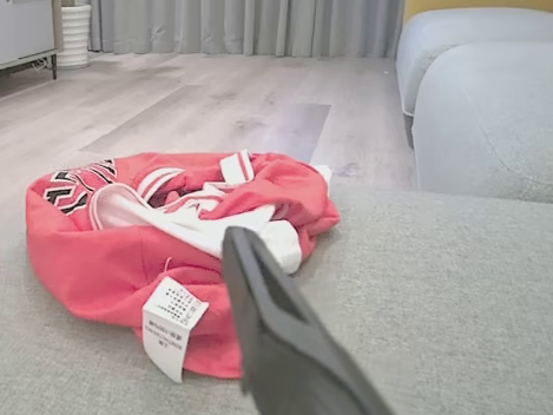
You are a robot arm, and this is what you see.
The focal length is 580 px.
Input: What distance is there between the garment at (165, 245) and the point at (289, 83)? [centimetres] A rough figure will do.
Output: 270 cm
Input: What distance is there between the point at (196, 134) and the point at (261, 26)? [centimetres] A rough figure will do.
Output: 197 cm
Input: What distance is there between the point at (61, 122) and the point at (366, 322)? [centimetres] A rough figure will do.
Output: 203 cm
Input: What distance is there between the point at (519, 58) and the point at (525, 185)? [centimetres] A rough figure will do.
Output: 73 cm
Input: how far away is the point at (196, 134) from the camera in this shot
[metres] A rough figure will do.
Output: 2.04 m
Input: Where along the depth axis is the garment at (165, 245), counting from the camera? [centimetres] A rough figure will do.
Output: 31 cm
